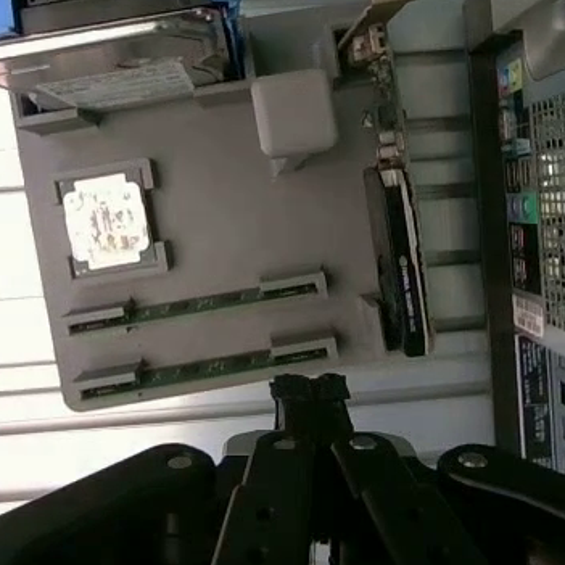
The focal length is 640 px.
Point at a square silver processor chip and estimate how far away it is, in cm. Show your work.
Location: (105, 210)
Edges: (99, 178), (114, 266)
Size in pixels = √((114 - 99)² + (266 - 178)²) = 89 px
Real size ≈ 5.0 cm
Distance = focal length × real size / size in pixels = 640 × 5.0 / 89 = 36.0 cm
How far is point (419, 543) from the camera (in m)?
0.078
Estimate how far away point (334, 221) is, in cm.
36.3
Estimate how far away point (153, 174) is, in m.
0.360
